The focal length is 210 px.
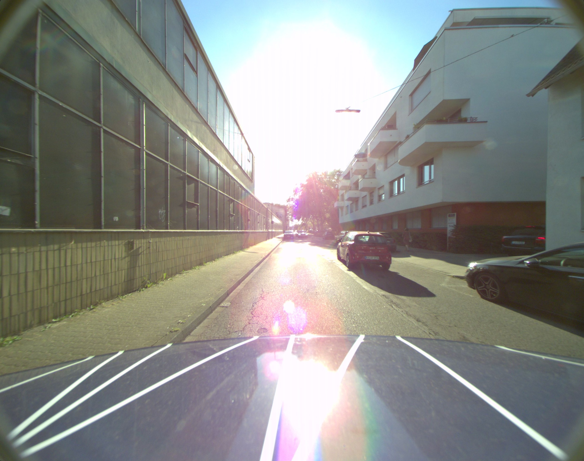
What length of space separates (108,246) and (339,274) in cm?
712

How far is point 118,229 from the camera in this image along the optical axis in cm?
429

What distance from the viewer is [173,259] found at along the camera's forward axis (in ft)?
19.7

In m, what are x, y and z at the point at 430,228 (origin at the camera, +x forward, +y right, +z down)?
(15.63, 10.48, -0.31)

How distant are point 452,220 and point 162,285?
51.4 feet

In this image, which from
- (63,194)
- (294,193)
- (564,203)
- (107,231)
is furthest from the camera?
(294,193)

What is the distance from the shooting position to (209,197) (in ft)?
29.4

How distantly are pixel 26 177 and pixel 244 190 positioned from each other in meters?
12.7

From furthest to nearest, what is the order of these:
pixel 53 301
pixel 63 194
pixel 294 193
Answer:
pixel 294 193 → pixel 63 194 → pixel 53 301

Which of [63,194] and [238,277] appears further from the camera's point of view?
[238,277]

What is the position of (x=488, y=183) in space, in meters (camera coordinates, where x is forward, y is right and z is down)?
(11.83, 11.24, -2.84)

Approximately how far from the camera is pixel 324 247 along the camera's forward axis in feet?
72.1

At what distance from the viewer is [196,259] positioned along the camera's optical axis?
7.49 metres

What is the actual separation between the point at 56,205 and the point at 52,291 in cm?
128

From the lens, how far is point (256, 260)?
10653 millimetres

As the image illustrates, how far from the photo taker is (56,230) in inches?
123

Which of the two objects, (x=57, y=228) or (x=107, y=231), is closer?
(x=57, y=228)

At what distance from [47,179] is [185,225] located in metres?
4.04

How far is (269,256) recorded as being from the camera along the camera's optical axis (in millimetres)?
13467

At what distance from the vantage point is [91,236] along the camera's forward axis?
369 centimetres

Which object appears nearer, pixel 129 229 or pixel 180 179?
pixel 129 229

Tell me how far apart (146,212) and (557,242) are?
486 inches

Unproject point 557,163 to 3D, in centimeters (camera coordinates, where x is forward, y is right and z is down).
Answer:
(669, 864, -228)
